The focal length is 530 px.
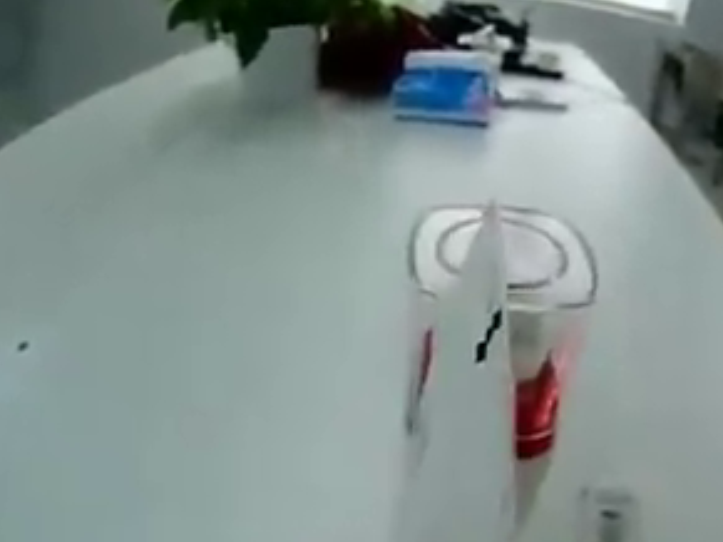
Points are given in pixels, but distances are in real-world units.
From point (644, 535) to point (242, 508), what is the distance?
200mm

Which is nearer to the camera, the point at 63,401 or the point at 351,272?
the point at 63,401

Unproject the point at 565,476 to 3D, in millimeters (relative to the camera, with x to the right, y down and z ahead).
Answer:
(103, 103, 239)

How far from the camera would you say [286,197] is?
1.686 ft

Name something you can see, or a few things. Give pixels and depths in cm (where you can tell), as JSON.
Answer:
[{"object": "white tube", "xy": [463, 396]}, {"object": "clear tray", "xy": [513, 257]}, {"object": "blue pack", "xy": [443, 90], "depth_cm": 67.4}, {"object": "red collar", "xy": [540, 389], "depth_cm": 11.9}]

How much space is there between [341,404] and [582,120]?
654 mm

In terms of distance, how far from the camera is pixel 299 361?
0.319m

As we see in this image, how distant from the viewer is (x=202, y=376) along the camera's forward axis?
0.310 metres

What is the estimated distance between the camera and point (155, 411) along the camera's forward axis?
288 mm

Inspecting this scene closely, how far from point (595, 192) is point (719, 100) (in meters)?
1.640

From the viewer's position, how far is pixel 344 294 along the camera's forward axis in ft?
1.231

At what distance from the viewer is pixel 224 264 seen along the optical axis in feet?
1.360

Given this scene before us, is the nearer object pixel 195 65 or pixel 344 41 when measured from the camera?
pixel 344 41

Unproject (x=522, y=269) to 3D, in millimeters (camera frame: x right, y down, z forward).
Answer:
(33, -1, 104)

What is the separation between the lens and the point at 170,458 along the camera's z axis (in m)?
0.258

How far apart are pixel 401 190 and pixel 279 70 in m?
0.361

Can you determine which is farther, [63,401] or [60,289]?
[60,289]

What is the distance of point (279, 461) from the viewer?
0.256 m
